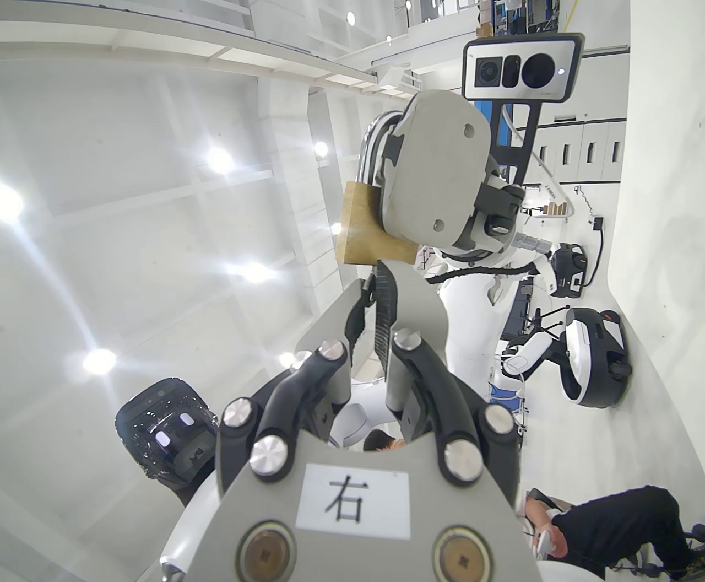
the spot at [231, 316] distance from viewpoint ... 3.96 m
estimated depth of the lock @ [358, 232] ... 0.12 m
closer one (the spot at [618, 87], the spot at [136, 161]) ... the spot at [618, 87]
